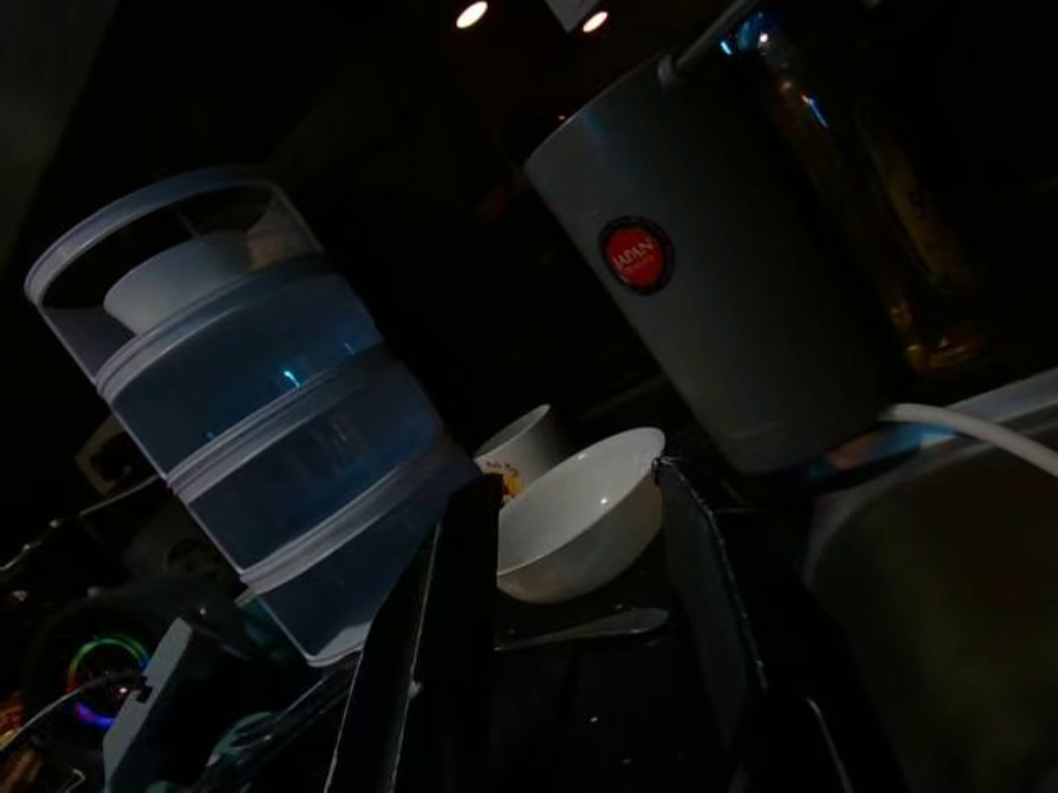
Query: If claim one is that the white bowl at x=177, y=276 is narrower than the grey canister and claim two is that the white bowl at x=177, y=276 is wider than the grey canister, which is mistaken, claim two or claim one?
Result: claim two
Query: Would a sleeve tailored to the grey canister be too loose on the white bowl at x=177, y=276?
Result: yes
